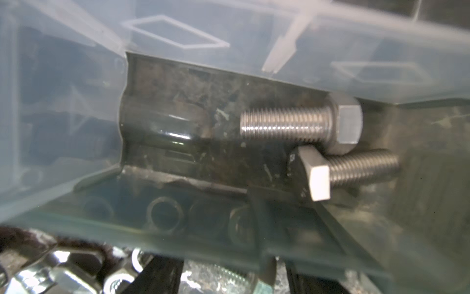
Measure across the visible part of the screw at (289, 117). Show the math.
Actual size ≈ 4.9 cm
Edges: (245, 111), (362, 127)
Size in the image = sqrt((362 - 245)^2 + (127 - 111)^2) = 118 px
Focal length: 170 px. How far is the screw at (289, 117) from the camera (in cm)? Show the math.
Distance from the camera = focal length * actual size / size in the image = 170 * 4.9 / 118 = 7.1 cm
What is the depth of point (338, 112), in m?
0.067
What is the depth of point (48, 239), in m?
0.104
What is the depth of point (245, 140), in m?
0.094
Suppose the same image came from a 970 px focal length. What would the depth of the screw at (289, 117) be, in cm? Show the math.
Distance from the camera = focal length * actual size / size in the image = 970 * 4.9 / 118 = 40.3 cm
